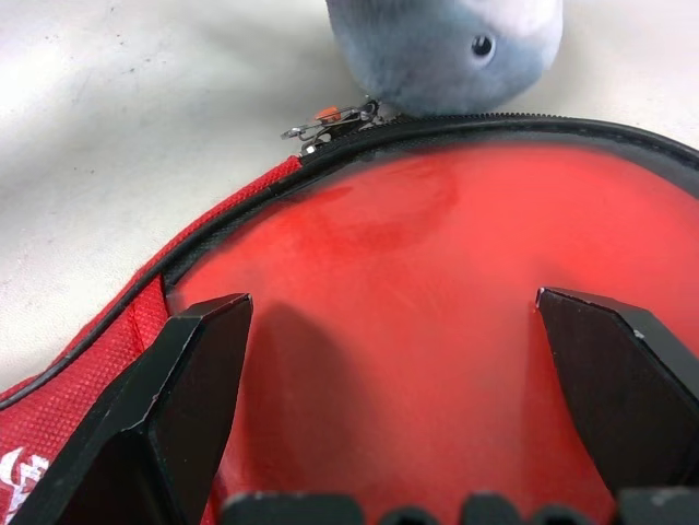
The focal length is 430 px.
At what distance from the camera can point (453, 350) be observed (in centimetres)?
9.9

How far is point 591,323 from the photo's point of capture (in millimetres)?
80

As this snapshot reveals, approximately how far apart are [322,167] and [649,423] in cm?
9.9

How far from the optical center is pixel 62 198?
153mm

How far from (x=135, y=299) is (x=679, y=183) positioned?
0.504 feet

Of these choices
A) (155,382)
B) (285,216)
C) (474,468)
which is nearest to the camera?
(155,382)

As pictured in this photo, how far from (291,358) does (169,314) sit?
37 millimetres

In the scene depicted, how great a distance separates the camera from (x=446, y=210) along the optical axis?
0.117 m

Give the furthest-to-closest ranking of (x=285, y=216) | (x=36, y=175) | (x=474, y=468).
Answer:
1. (x=36, y=175)
2. (x=285, y=216)
3. (x=474, y=468)

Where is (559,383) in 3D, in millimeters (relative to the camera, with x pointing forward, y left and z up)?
(92, -46, -26)

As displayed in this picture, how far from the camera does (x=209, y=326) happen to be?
2.98 inches

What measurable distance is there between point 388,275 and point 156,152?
0.105 metres

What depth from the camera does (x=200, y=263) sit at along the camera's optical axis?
118 mm

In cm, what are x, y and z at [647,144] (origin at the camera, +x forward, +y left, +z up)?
(12.8, -9.0, 3.5)

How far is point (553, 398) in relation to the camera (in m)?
0.091

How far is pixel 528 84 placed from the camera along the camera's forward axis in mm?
132

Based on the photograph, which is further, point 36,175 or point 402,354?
point 36,175

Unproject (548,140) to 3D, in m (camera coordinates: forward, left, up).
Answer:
(0.132, -0.063, 0.037)

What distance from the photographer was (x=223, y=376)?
3.21 inches

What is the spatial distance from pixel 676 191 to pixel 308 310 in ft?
0.352

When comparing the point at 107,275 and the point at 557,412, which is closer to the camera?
the point at 557,412

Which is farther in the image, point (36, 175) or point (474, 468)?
point (36, 175)

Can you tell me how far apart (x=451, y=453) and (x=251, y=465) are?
42 millimetres
